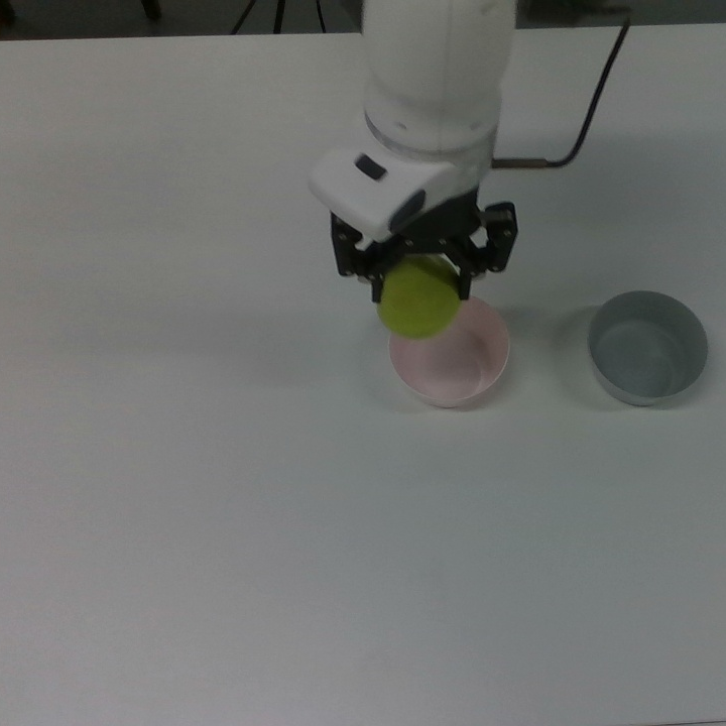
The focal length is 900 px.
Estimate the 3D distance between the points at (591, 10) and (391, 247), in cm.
22.4
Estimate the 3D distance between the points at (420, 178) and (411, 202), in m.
0.015
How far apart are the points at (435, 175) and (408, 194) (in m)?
0.020
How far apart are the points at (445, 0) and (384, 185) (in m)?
0.131
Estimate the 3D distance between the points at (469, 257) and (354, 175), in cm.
16.9
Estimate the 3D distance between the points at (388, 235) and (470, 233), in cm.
12.6
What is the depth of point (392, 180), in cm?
55.8
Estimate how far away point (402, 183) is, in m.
0.557
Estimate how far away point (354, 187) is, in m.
0.559
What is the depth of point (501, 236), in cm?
68.7
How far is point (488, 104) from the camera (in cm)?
54.2
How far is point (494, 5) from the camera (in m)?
0.470
